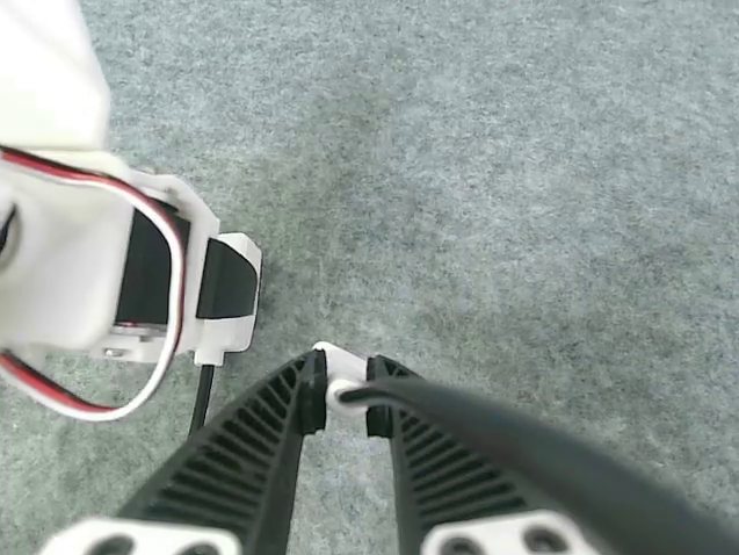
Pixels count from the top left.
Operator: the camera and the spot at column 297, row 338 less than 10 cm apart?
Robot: no
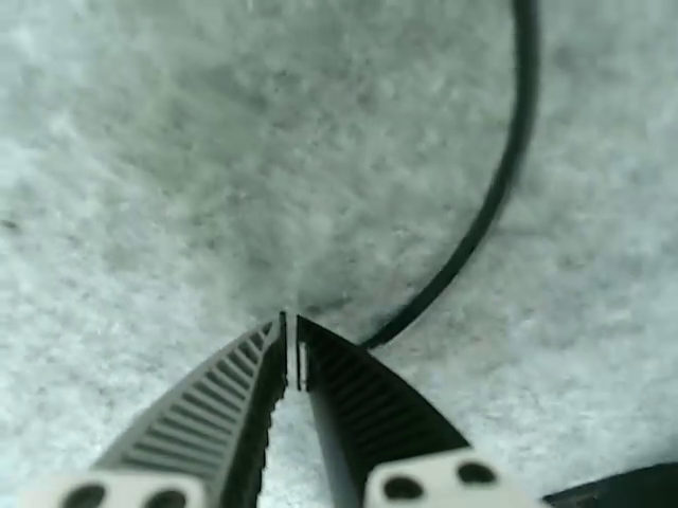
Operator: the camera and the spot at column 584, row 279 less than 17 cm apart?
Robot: yes
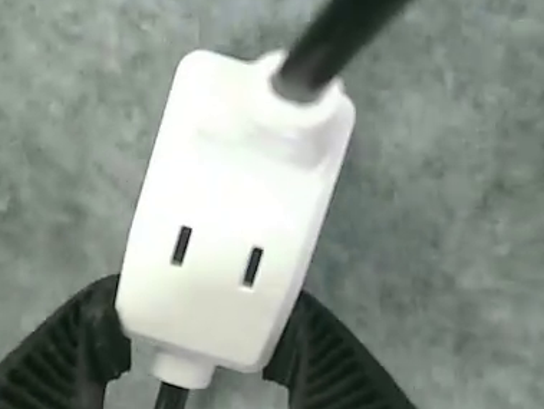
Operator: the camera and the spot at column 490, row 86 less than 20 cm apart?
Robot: yes
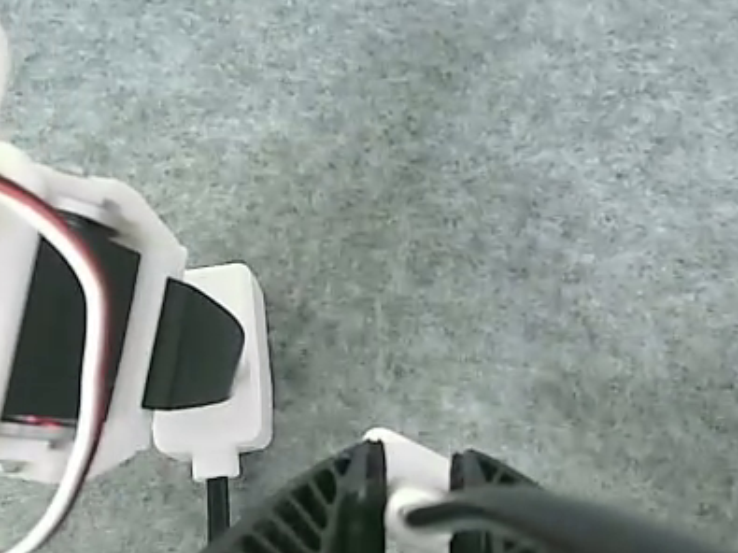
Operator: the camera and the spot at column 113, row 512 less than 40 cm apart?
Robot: yes
